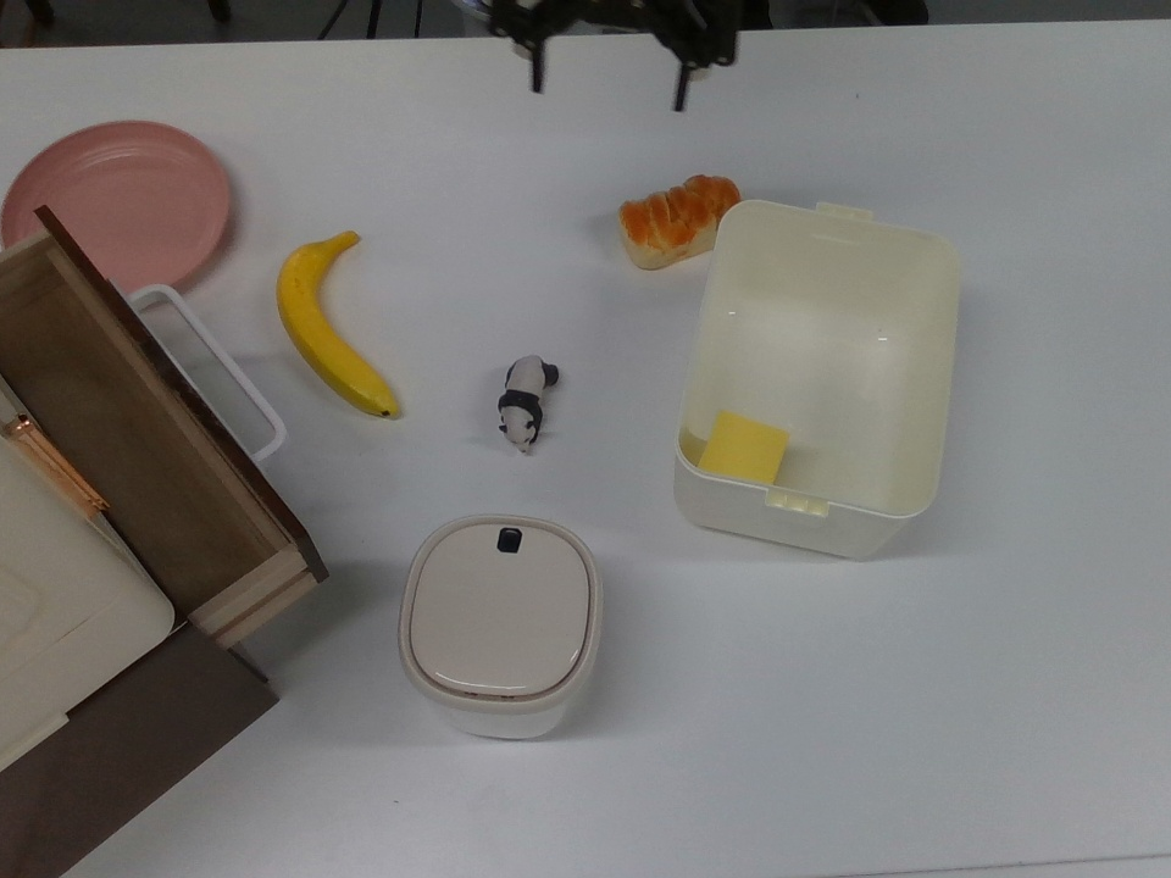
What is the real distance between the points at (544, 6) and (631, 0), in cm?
6.1
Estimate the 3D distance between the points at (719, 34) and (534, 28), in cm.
11.0
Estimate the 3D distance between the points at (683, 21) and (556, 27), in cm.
7.6
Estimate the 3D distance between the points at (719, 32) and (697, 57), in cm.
2.4
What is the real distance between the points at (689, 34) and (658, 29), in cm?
3.7
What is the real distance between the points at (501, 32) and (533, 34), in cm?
1.9
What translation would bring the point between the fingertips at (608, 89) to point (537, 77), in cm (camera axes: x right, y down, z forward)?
-4.5, -0.2, -1.7
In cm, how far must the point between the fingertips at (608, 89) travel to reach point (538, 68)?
4.8
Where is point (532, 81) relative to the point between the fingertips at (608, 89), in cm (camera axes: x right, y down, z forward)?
-4.8, -0.1, -1.4
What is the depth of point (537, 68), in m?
0.683
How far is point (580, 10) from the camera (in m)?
0.630
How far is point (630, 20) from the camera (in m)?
0.642
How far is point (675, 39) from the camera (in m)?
0.642
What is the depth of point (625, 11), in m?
0.636
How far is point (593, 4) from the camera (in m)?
0.624
